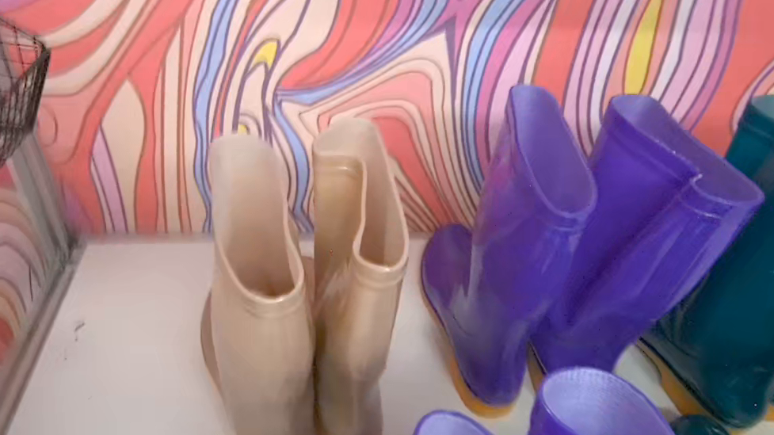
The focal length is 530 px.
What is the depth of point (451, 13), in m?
0.596
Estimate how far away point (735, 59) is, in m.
0.627
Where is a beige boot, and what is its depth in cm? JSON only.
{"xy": [257, 314], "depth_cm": 29.7}
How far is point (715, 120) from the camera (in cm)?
67.2
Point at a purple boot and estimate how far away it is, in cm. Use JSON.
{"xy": [494, 275], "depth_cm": 43.5}
